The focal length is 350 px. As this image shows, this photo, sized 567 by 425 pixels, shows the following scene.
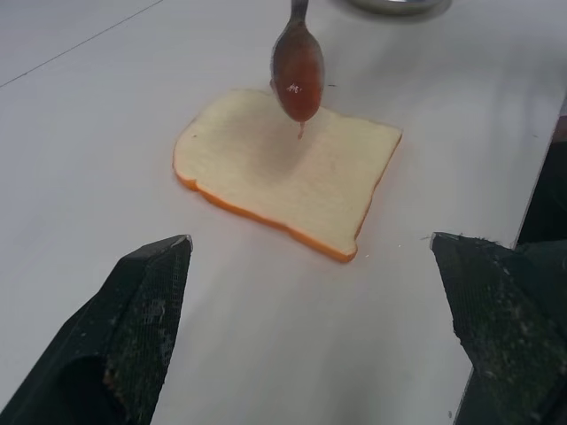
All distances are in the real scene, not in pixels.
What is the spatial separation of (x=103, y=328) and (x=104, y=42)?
348 mm

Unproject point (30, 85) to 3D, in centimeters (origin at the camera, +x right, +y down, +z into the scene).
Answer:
(-20.7, -10.7, 28.4)

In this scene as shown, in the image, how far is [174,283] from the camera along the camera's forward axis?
8.7 cm

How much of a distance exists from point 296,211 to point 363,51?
0.20 meters

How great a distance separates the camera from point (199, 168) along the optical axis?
0.22m

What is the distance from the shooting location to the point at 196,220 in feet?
0.69

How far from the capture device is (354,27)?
0.34 meters

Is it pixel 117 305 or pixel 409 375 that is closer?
pixel 117 305

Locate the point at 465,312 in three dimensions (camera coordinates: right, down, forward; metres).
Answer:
(0.044, 0.024, 0.084)

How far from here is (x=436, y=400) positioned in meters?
0.15

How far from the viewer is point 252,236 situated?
0.20m

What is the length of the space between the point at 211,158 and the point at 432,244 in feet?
0.53

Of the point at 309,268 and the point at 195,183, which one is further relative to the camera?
the point at 195,183

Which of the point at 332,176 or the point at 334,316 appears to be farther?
the point at 332,176

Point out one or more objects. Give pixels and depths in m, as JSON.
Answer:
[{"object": "bread slice", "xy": [292, 178], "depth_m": 0.217}]

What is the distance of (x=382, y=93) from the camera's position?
28.0 cm

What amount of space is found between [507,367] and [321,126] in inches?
7.91

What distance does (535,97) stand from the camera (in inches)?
11.07
